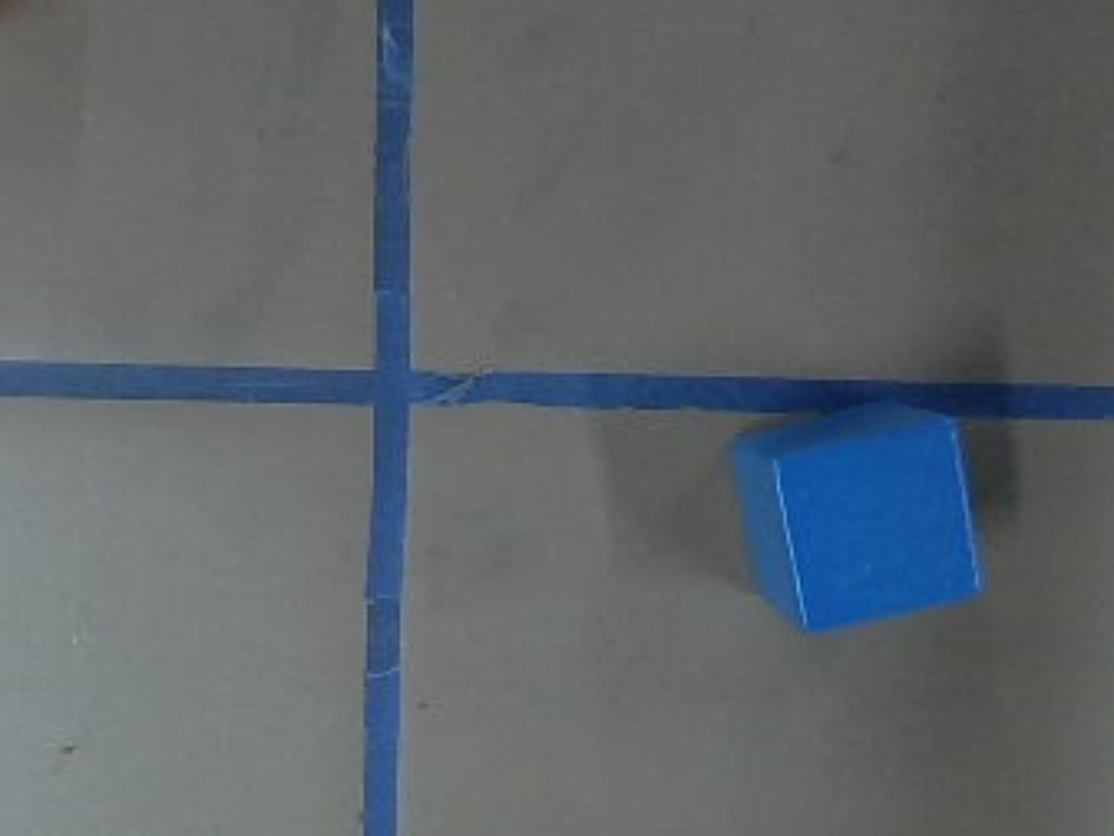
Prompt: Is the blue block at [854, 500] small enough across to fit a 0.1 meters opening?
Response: yep

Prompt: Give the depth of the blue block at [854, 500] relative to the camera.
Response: 0.397 meters, roughly.

